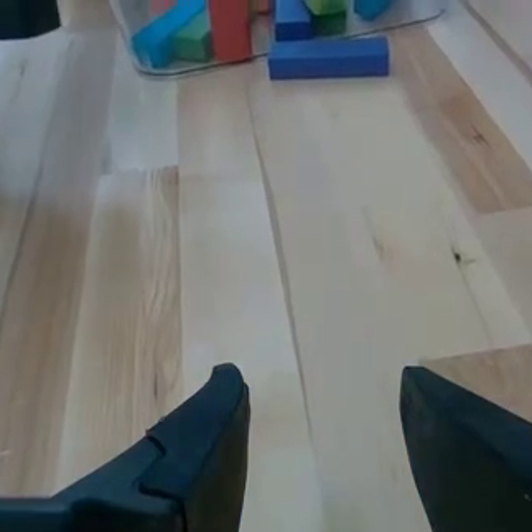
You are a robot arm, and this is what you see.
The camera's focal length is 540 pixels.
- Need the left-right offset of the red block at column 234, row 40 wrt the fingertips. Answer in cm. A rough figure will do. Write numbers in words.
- Left four centimetres
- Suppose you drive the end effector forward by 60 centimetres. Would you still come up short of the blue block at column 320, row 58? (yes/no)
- No
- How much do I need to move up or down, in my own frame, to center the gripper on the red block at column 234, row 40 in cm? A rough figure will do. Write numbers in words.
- Up ten centimetres
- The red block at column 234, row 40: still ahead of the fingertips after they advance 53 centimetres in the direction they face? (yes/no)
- No
